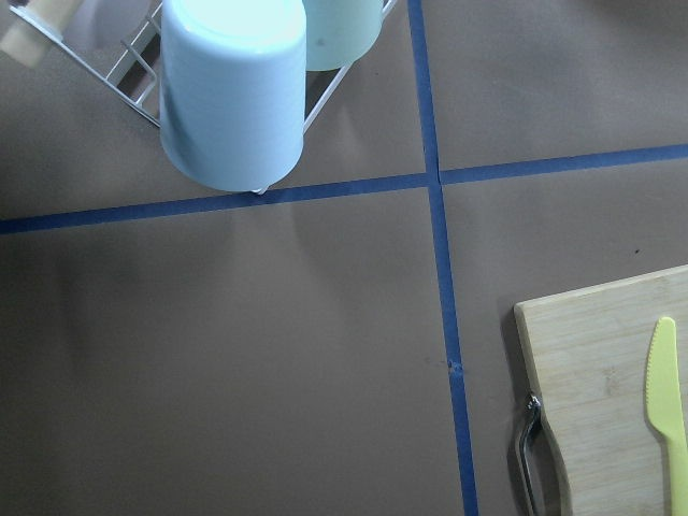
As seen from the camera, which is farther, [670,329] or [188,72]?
[670,329]

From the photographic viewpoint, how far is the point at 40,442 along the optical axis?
1.134ft

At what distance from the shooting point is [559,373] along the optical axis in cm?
33.5

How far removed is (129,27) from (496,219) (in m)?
0.257

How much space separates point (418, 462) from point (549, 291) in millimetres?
150

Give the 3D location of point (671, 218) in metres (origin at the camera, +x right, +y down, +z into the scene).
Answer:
(0.229, -0.030, 0.350)

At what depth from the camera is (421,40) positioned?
0.352 m

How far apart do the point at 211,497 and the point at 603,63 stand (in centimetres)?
40.9

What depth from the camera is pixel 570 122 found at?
0.351 m

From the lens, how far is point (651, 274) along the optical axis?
338 millimetres

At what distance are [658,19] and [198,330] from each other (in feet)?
1.285

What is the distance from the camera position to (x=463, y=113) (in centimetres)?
35.1

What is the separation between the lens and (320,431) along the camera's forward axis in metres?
0.347

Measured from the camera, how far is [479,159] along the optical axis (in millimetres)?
351

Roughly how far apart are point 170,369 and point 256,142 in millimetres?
193

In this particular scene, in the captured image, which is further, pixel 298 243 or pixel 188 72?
pixel 298 243

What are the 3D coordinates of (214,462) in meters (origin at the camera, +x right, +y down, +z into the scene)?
(-0.090, 0.140, 0.346)

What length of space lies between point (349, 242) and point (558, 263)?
14.6 centimetres

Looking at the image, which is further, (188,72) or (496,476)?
(496,476)

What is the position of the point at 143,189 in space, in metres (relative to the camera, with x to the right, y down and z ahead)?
(-0.141, -0.050, 0.350)

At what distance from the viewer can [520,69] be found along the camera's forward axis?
352mm
